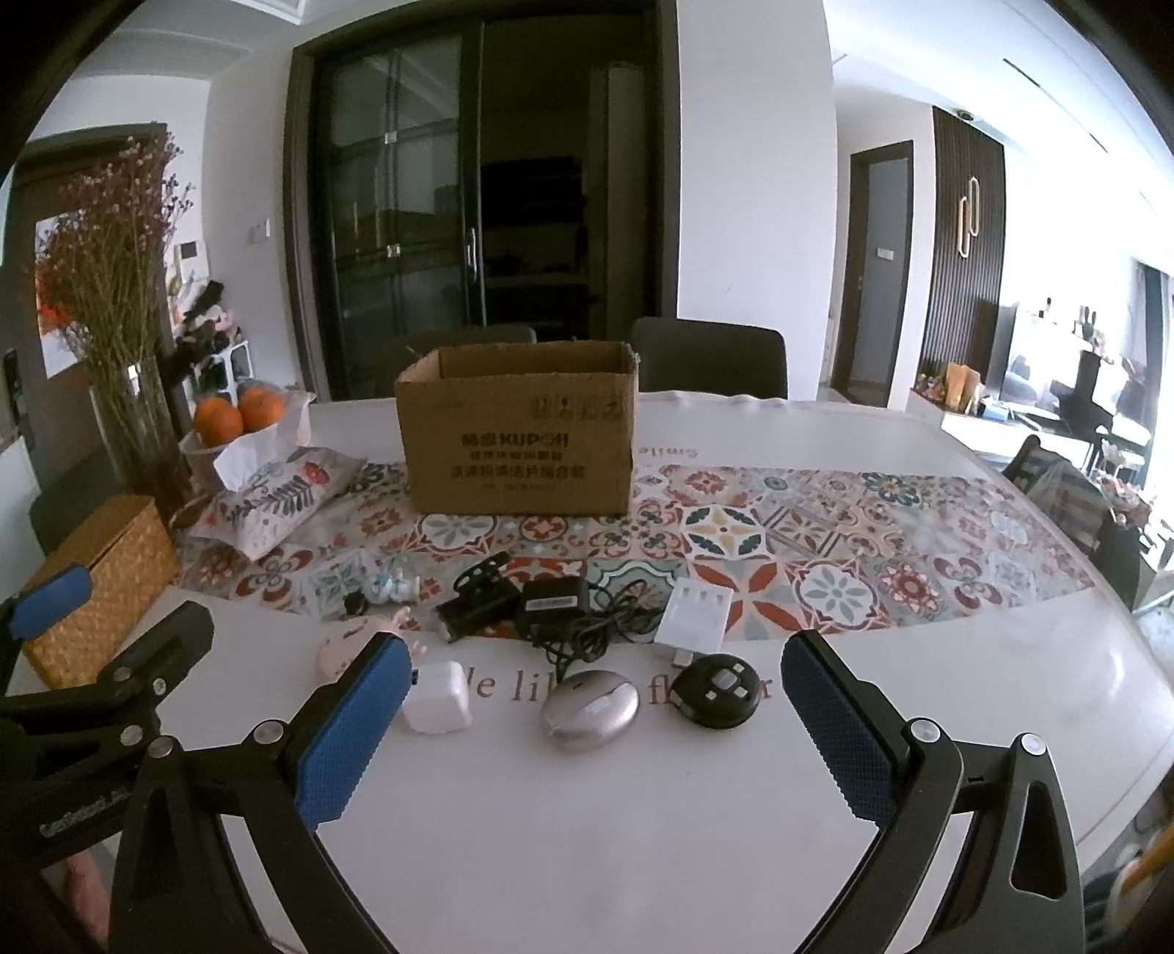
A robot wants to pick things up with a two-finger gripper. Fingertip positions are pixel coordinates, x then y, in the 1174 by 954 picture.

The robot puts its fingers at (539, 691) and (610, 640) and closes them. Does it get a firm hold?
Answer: No

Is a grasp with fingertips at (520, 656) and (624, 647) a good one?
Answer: Yes

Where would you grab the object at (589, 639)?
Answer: [[516, 652], [624, 655]]

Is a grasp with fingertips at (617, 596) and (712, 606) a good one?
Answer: No

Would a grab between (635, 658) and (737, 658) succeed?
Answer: Yes

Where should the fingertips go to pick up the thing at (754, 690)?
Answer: [[639, 652], [736, 650]]

